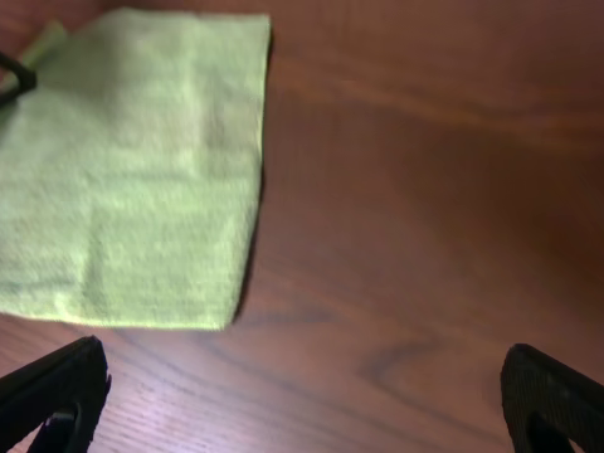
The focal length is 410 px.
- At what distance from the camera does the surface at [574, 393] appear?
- 7.2 cm
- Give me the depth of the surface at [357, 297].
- 32.8 cm
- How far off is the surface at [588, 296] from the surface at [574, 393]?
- 29.4 cm
